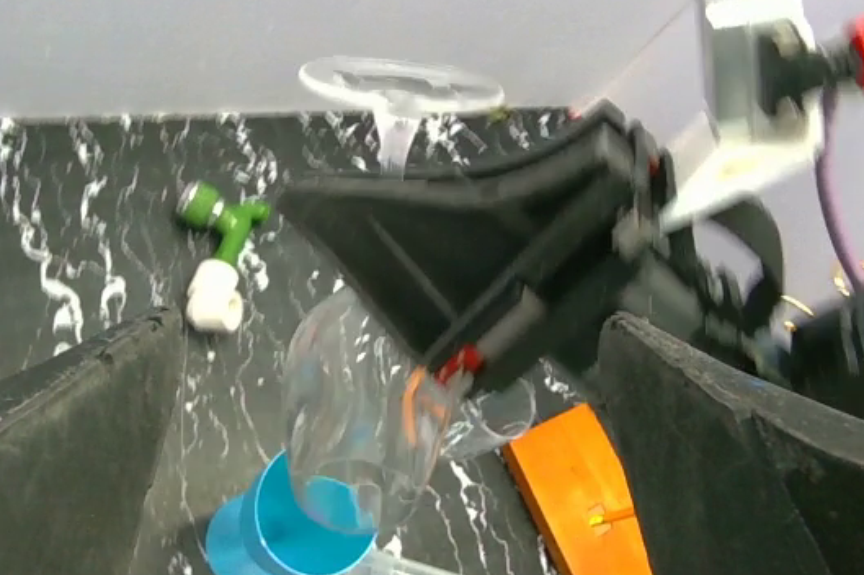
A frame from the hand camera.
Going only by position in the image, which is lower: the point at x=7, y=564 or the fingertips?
the point at x=7, y=564
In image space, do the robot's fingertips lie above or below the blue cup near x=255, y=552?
above
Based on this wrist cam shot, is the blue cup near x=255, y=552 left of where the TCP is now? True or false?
true
